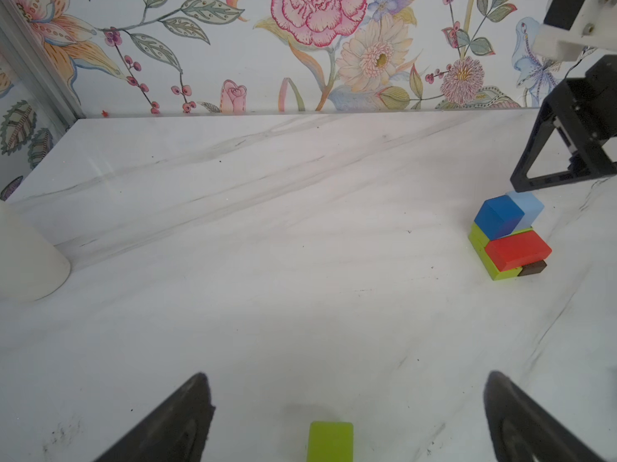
For the loose yellow-green block at (329, 451) to end up at the dark brown block at (534, 268), does it shift right or left?
A. right B. left
Answer:
A.
Does the dark brown block at (534, 268) have to move farther from or closer to the camera to get to the loose yellow-green block at (329, 451)?
A. farther B. closer
Answer:
B.
In which vertical direction within the image would the gripper move toward the loose yellow-green block at (329, 451)?
A. down B. up
Answer:
A.
Which way in the image, up or down, should the robot move the loose yellow-green block at (329, 451) to put it at the dark brown block at (534, 268)?
A. up B. down
Answer:
A.
